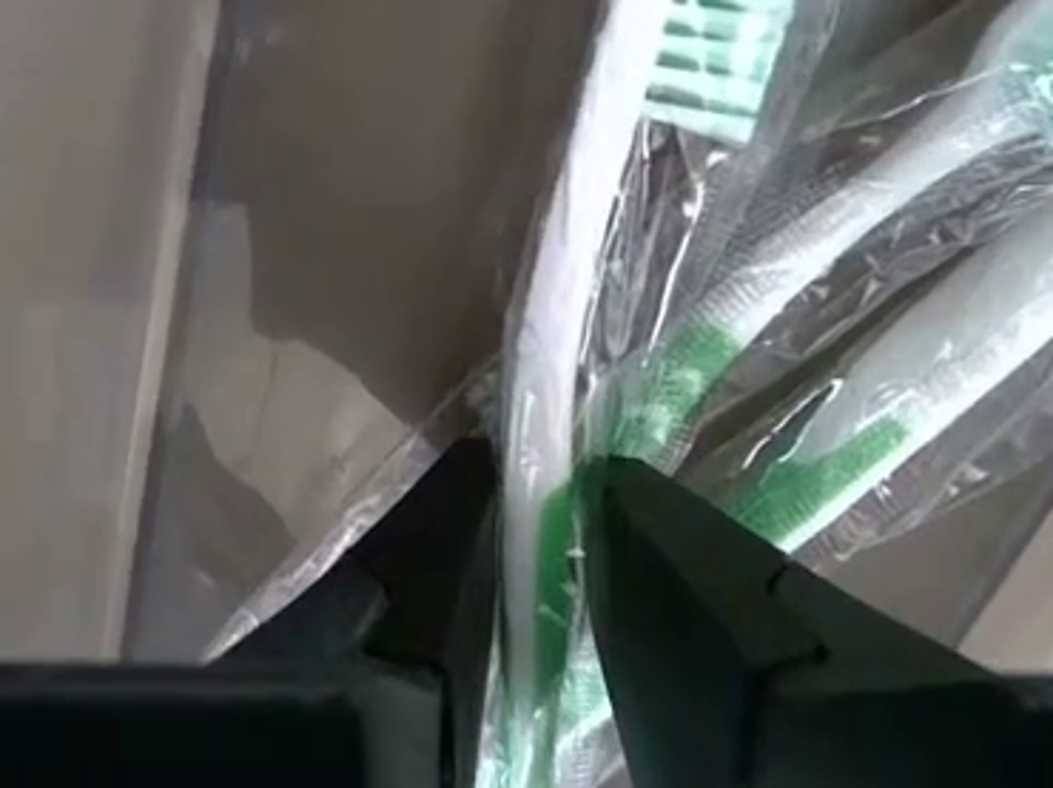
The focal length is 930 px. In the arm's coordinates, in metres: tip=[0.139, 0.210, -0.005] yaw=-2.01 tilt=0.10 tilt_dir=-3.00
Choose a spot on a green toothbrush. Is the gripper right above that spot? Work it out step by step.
Green toothbrush: at (544, 345)
Spot straight below the gripper: (542, 474)
Error right in the image: about -0.001 m
Error up in the image: about 0.018 m
Image right, in the arm's axes = (cos(yaw), sin(yaw)) = (cos(-2.01), sin(-2.01)) = (-0.425, -0.905)
Image up, in the arm's axes = (-sin(yaw), cos(yaw)) = (0.905, -0.425)
Move = error right * image right + error up * image up = -0.001 * (-0.425, -0.905) + 0.018 * (0.905, -0.425) = (0.017, -0.007) m
Target = tip + move = (0.139, 0.210) + (0.017, -0.007) = (0.156, 0.203) m
Distance to move = sqrt(0.017^2 + (-0.007)^2) = 0.018 m
Lined up (within 0.02 m)? 0.018 < 0.02, so yes
